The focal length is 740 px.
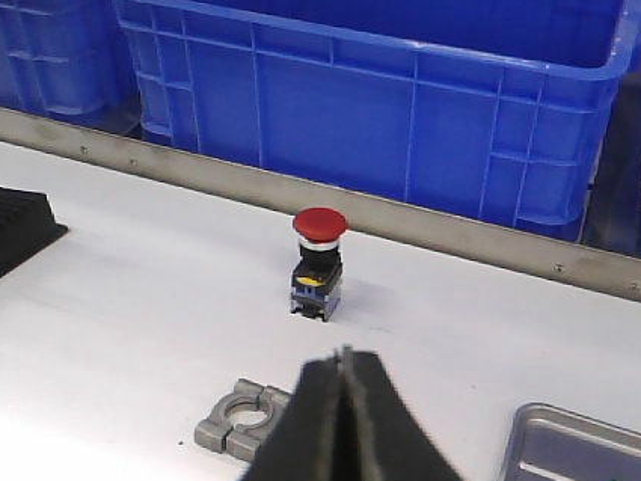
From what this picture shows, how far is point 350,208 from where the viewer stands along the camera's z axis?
64.8 centimetres

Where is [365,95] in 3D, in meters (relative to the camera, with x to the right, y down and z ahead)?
(0.036, -0.115, 0.586)

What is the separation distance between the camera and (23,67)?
0.715 m

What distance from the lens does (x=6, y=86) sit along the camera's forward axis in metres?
0.742

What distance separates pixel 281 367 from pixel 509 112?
24.8 centimetres

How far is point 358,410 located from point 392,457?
1.1 centimetres

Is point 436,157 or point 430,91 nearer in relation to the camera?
point 430,91

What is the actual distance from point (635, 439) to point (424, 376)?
13.2 cm

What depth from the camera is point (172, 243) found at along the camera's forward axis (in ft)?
2.045

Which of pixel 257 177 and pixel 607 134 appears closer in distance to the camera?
pixel 257 177

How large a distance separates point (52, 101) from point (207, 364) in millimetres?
366

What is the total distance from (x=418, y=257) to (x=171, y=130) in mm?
260

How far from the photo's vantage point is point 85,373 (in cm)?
49.2

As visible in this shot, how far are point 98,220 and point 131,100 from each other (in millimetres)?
176

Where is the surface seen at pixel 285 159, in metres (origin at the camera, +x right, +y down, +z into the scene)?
(-0.031, -0.073, 0.659)

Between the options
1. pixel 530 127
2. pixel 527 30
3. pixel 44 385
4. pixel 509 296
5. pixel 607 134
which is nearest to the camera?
pixel 44 385

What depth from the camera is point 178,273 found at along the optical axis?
0.589 m

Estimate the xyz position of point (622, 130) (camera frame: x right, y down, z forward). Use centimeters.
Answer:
(29.3, -10.7, 71.9)

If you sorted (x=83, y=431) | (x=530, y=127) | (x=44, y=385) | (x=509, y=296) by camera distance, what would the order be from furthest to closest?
(x=509, y=296), (x=530, y=127), (x=44, y=385), (x=83, y=431)

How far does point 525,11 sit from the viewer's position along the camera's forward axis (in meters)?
0.788

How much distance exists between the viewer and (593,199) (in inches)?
24.98

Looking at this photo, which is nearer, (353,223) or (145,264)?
(145,264)

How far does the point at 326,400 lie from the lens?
9.7 centimetres
